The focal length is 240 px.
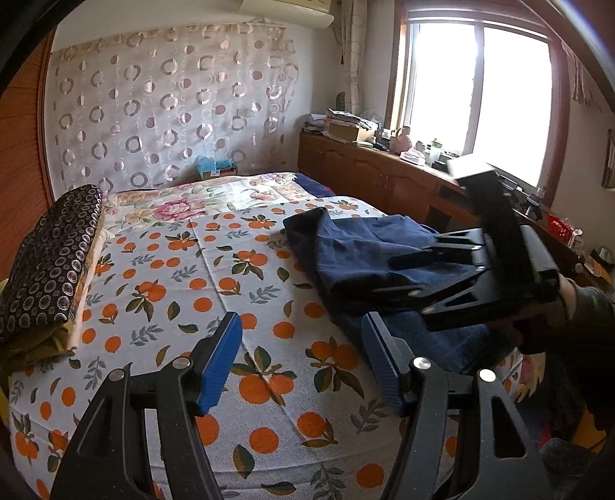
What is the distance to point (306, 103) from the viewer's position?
195.9cm

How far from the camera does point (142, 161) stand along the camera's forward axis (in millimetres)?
1495

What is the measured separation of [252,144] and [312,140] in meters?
0.550

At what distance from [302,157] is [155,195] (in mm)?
1520

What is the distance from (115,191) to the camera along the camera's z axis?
1474 millimetres

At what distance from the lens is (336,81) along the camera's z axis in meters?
1.928

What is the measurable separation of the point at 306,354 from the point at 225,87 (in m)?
2.098

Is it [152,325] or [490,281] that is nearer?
[490,281]

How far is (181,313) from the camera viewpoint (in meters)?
0.221

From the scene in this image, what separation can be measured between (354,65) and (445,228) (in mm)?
1701

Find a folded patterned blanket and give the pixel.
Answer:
(50,262)

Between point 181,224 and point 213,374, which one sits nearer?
point 213,374

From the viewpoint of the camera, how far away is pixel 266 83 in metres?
1.658

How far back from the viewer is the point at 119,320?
0.195 metres

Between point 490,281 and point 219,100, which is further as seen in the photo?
point 219,100

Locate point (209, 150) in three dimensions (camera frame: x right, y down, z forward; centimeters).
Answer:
(-78.5, -93.4, 177.5)

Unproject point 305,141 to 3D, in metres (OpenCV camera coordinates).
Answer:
(0.039, -1.130, 2.084)

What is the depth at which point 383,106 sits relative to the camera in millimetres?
1714

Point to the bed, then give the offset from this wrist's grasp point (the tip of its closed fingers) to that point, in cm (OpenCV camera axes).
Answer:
(215,269), offset (-10.7, -2.2, 15.5)
